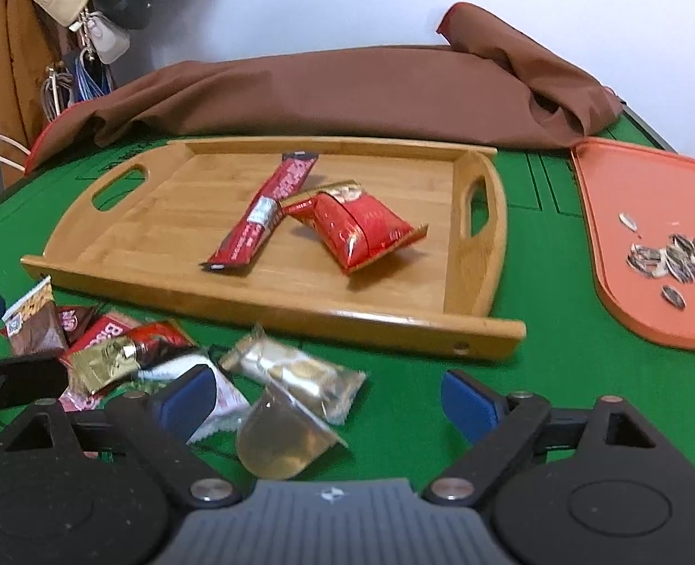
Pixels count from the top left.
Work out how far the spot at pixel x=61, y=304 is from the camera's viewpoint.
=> Approx. 26.7 cm
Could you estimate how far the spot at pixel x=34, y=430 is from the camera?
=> Approx. 6.7 cm
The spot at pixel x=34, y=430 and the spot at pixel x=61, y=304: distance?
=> Approx. 25.4 cm
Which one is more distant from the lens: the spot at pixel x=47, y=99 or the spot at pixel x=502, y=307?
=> The spot at pixel x=47, y=99
